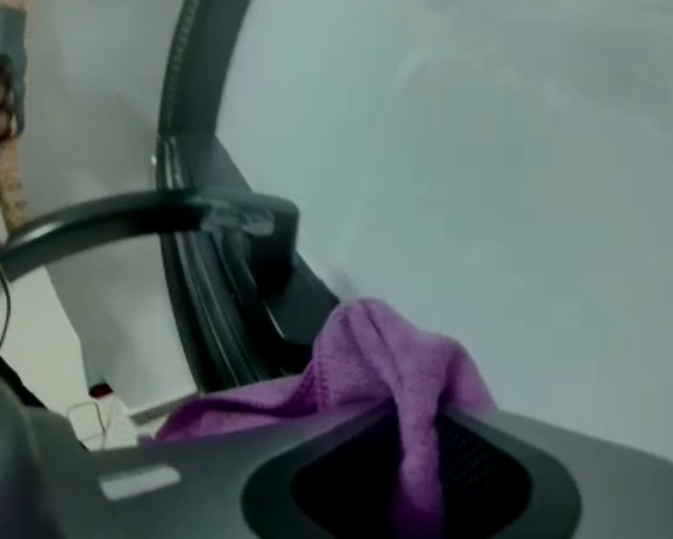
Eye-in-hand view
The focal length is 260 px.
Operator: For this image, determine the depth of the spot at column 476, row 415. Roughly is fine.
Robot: 8 centimeters or so.
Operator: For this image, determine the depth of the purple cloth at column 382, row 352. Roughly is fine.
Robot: 10 centimeters or so.
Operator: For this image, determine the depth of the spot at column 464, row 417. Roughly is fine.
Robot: 8 centimeters or so.
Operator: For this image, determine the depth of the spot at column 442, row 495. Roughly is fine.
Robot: 8 centimeters or so.
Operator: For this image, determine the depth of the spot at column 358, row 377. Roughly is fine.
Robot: 10 centimeters or so.
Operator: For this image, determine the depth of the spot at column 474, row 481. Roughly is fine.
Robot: 6 centimeters or so.
